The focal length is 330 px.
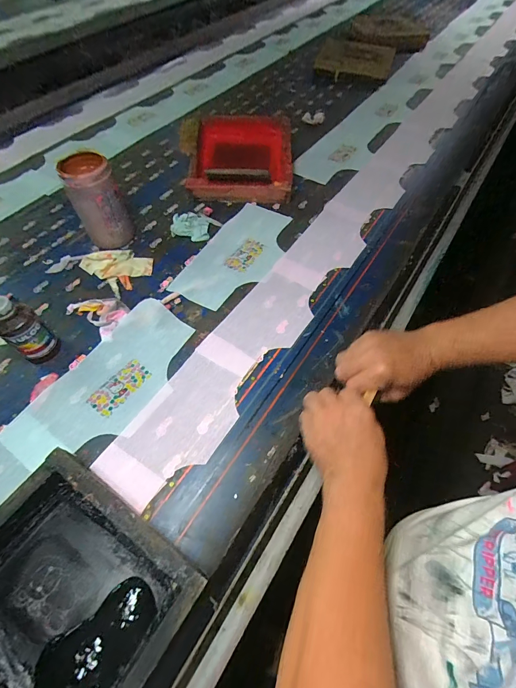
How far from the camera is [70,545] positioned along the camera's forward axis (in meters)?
0.431

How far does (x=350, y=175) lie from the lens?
929 mm

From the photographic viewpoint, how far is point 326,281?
0.690 metres

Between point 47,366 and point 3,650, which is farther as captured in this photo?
point 47,366

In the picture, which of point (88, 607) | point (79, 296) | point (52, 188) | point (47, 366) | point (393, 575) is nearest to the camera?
point (393, 575)

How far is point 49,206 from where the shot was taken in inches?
32.61

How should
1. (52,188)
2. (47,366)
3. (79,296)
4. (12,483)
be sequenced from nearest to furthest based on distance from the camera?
(12,483) < (47,366) < (79,296) < (52,188)

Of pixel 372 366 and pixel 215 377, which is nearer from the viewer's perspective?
pixel 372 366

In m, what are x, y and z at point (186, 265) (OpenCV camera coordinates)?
(-0.152, -0.167, 0.709)

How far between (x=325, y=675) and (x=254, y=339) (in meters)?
0.448

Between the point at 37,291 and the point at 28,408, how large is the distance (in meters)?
0.271

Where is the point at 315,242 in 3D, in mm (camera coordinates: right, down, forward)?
(131, -230, 755)

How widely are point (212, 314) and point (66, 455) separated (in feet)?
1.077

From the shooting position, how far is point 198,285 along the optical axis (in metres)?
0.687

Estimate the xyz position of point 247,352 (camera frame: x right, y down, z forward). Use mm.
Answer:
(-18, 15, 590)

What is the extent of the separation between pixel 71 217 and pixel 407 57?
1.646 meters

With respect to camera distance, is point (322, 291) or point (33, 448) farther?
point (322, 291)

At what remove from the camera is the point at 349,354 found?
1.521ft

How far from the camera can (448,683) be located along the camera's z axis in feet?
0.801

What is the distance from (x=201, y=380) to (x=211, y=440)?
0.103m

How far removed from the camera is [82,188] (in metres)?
0.615

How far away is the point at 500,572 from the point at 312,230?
0.687 meters

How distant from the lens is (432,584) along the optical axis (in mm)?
295
